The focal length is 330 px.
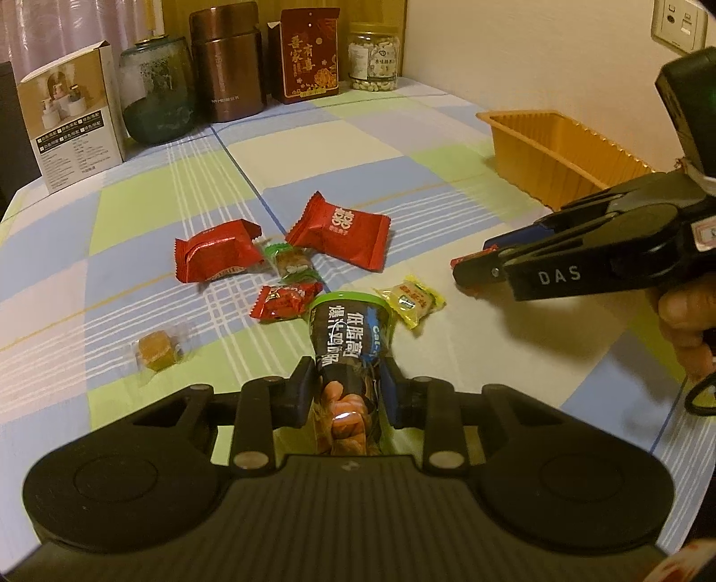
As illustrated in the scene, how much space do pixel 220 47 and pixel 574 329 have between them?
54.3cm

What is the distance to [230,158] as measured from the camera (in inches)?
14.42

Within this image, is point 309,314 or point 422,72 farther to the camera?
point 422,72

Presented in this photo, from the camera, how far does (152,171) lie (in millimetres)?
349

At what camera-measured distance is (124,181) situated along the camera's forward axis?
1.100ft

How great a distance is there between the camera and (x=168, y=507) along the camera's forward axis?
42mm

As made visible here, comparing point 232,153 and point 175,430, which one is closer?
point 175,430

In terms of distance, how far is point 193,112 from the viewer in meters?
0.42

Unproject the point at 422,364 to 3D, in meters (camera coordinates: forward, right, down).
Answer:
(0.182, 0.042, 0.046)

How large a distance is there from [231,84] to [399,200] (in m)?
0.34

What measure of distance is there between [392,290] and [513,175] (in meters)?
0.23

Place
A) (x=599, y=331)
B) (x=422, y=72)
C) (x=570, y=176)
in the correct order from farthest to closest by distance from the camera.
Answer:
(x=422, y=72) > (x=570, y=176) > (x=599, y=331)

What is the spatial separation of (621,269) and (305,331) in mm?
167

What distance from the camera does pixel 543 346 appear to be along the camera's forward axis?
186 millimetres

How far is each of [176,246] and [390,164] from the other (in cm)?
23.4

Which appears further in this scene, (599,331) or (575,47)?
(575,47)

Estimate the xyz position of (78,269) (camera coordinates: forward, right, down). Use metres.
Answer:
(0.229, -0.242, -0.013)

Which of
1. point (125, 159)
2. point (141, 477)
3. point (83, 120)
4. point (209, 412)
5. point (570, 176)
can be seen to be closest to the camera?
point (141, 477)

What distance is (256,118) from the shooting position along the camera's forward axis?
459mm

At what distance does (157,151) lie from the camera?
1.296 feet

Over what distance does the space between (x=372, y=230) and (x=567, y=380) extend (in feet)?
0.55

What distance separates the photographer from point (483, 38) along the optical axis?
0.45 m

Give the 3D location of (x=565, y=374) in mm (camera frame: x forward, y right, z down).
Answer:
(171, 135, 57)
